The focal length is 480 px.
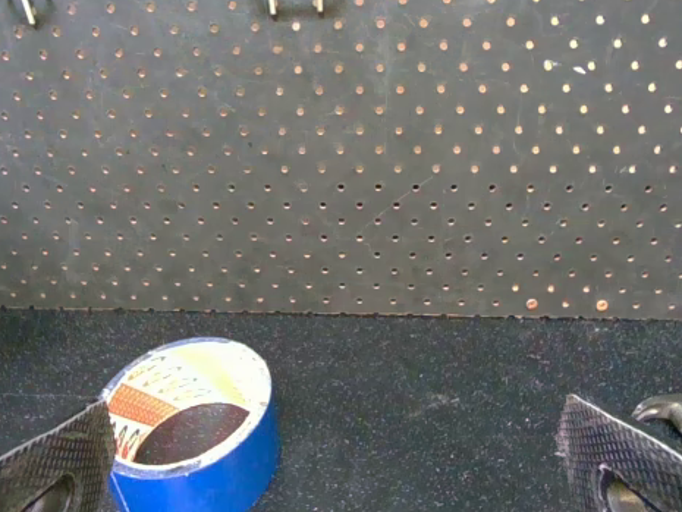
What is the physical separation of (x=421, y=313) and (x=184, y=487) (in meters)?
0.213

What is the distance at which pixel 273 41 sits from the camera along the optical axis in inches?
11.46

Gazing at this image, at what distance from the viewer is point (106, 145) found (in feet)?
1.081

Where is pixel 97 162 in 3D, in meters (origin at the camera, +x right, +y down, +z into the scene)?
(-0.171, -0.066, 0.335)

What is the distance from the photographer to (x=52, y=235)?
1.194 ft

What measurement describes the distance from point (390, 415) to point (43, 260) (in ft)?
0.962

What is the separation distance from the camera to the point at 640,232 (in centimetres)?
32.7

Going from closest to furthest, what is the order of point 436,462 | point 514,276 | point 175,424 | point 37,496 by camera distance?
point 37,496
point 436,462
point 175,424
point 514,276

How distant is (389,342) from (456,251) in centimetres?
8.1

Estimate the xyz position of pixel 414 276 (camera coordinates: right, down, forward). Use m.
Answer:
(0.054, 0.015, 0.354)

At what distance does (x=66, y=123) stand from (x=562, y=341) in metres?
0.376

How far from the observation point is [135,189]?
1.123 feet

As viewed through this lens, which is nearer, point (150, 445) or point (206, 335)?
point (150, 445)

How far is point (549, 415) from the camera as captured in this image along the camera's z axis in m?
0.284

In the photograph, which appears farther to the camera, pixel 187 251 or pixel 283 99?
pixel 187 251

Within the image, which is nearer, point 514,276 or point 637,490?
point 637,490

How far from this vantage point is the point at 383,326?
1.185 feet

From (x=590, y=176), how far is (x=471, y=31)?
0.398 feet

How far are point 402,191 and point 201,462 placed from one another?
20.6 centimetres

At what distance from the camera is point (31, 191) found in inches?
13.75

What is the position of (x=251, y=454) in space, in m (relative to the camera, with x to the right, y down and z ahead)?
(-0.043, 0.096, 0.231)

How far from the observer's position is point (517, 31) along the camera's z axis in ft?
0.914

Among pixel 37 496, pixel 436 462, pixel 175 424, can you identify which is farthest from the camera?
pixel 175 424
